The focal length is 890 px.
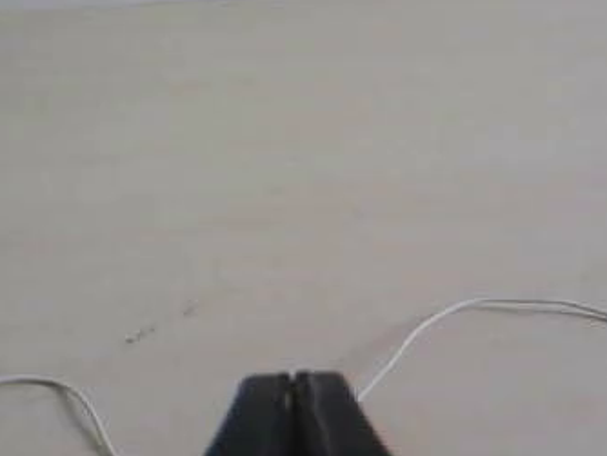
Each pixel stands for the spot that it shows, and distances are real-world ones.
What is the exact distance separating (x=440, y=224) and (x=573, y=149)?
0.105 meters

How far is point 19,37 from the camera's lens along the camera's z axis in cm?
62.9

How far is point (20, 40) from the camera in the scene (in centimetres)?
62.3

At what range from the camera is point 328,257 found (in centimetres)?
42.6

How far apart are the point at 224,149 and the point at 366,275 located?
134mm

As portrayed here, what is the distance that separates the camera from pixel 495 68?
0.575 m

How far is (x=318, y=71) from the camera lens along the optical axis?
0.578 metres

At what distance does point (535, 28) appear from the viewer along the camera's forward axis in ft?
2.037

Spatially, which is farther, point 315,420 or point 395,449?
point 395,449

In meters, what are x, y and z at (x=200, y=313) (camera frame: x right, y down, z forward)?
(-0.045, 0.038, 0.395)

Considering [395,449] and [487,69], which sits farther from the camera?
[487,69]

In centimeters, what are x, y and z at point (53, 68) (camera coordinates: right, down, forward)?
(-16.6, -10.6, 58.9)

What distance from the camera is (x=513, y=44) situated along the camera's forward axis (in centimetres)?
60.1

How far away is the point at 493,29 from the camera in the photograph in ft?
2.042

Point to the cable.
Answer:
[577, 311]

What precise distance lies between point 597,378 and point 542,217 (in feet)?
0.354
